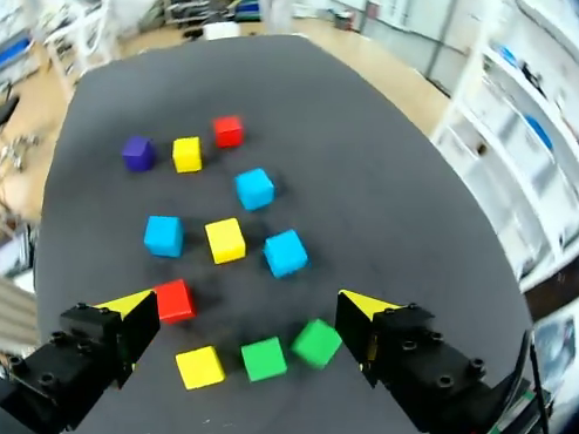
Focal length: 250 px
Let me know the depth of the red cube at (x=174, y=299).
It's about 0.179m away.
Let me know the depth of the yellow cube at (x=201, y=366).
It's about 0.156m away.
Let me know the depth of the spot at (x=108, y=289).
It's about 0.193m away.
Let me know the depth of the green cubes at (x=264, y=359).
It's about 0.170m away.
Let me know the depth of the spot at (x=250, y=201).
It's about 0.258m away.
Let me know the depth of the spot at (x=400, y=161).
It's about 0.374m away.
